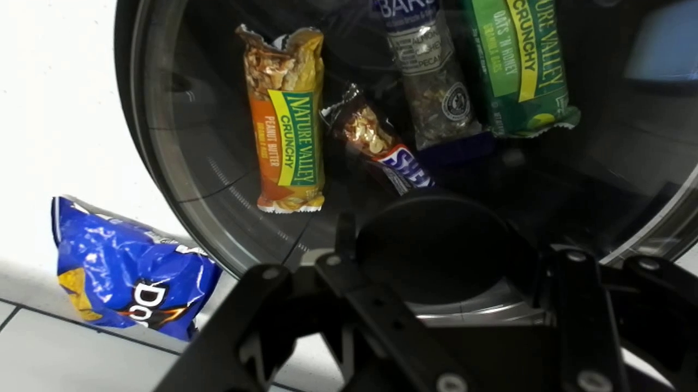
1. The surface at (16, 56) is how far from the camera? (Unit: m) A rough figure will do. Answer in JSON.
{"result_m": 0.25}
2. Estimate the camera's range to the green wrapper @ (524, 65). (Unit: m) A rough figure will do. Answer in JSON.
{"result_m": 0.20}
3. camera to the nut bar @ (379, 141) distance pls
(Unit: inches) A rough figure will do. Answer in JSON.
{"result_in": 9}
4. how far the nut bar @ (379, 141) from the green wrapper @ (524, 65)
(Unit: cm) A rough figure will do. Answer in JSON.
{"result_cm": 8}
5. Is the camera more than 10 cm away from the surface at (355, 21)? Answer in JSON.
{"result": true}
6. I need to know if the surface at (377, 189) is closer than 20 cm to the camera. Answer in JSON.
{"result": false}
